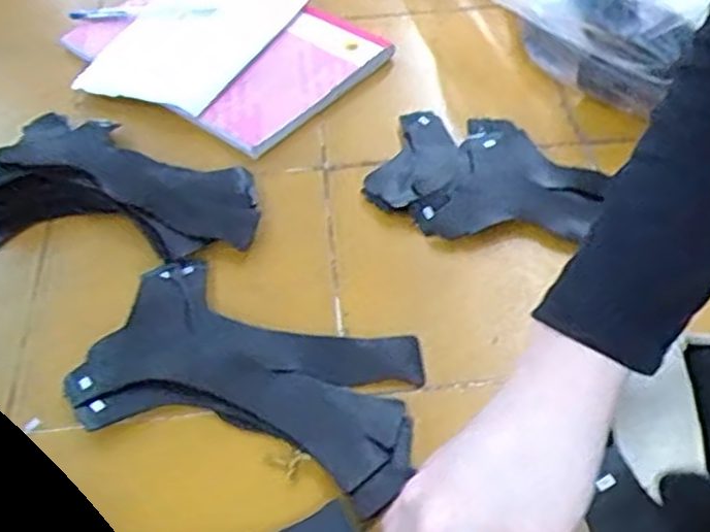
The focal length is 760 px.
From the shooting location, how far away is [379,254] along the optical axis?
0.52 metres

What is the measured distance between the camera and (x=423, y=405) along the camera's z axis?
0.44m

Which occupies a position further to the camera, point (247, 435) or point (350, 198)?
point (350, 198)

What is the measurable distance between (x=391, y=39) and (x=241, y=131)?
176 mm

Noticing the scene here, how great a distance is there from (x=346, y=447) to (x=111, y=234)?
0.776 feet

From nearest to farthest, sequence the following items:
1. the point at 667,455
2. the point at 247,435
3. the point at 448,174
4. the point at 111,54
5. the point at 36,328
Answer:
the point at 667,455
the point at 247,435
the point at 36,328
the point at 448,174
the point at 111,54

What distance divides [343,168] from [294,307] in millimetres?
133

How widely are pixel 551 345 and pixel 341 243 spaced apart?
0.759 ft

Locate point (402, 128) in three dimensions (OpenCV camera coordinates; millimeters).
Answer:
(37, -106, 585)

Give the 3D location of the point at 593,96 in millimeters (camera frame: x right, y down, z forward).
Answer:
(189, -134, 599)

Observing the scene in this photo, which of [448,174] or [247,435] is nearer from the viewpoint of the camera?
[247,435]

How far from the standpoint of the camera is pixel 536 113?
23.97 inches

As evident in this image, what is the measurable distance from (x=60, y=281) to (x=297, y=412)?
0.639 ft

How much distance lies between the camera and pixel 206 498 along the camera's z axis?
41.5 centimetres

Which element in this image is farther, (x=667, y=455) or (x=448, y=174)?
(x=448, y=174)

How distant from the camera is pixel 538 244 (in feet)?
1.69

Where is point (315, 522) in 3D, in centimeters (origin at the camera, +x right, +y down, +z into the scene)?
(-2.0, 13.0, 38.8)

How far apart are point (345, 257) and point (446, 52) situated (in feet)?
0.83

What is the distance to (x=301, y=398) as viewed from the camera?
443mm

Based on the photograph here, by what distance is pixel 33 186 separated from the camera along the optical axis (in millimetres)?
545

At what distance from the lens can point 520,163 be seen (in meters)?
0.54

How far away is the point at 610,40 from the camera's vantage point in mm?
550

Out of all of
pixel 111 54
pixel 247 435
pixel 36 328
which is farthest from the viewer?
pixel 111 54
